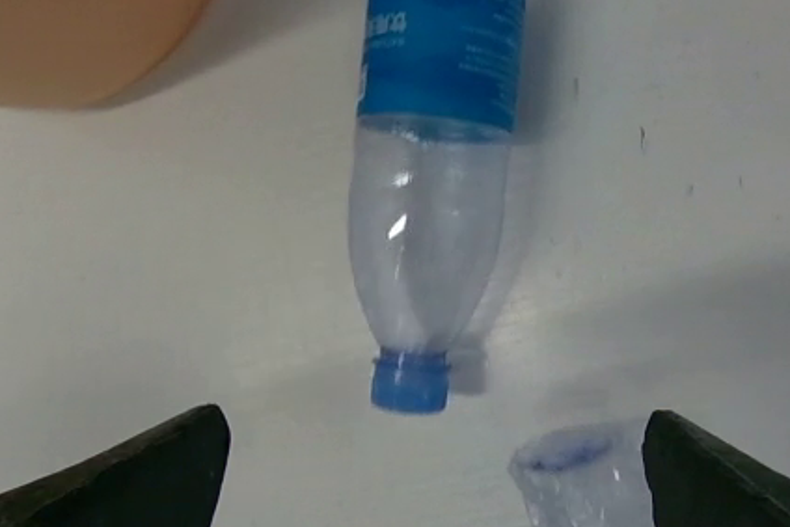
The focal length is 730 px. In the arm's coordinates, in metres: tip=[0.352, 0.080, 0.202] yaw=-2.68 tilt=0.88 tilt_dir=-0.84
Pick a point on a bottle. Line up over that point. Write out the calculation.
Bottle: at (446, 21)
Going straight down, the gripper lands at: (576, 364)
Error right in the image ≈ -0.035 m
Error up in the image ≈ 0.127 m
Image right, in the arm's axes = (cos(yaw), sin(yaw)) = (cos(-2.68), sin(-2.68)) = (-0.895, -0.445)
Image up, in the arm's axes = (-sin(yaw), cos(yaw)) = (0.445, -0.895)
Move = error right * image right + error up * image up = -0.035 * (-0.895, -0.445) + 0.127 * (0.445, -0.895) = (0.088, -0.098) m
New position = tip + move = (0.352, 0.080) + (0.088, -0.098) = (0.440, -0.018) m
Length of the move = sqrt(0.088^2 + (-0.098)^2) = 0.132 m
Lined up already (within 0.02 m)? 0.132 >= 0.02, so no
